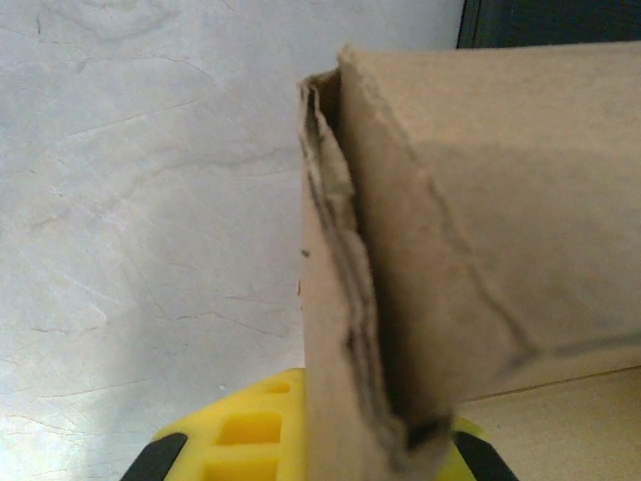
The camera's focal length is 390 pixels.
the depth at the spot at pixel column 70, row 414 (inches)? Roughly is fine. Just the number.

12

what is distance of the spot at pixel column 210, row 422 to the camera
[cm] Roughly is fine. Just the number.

7

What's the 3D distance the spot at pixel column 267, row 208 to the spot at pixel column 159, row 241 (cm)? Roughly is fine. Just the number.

9

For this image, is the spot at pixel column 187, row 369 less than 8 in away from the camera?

no

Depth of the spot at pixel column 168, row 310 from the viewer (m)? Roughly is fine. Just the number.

0.31

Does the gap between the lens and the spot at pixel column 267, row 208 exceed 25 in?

no

